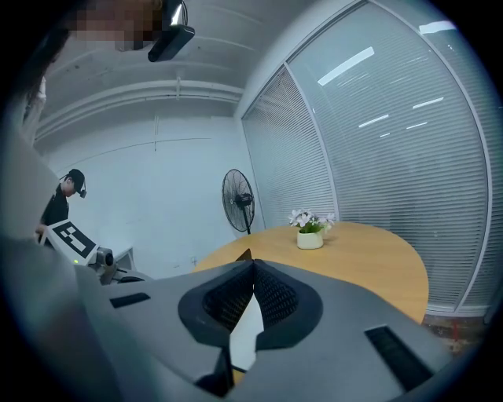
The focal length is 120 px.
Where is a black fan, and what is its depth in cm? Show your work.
Location: (238, 200)
Opposite edges: (223, 205), (253, 199)
Apparent span = sqrt((253 - 223)^2 + (205 - 199)^2) = 31 px
Real span ≈ 38.7 cm
Depth = focal length * real span / apparent span = 120 * 38.7 / 31 = 149.8 cm
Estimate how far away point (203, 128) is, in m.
1.688
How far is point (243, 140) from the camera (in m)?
1.795
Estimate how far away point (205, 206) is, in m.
1.596
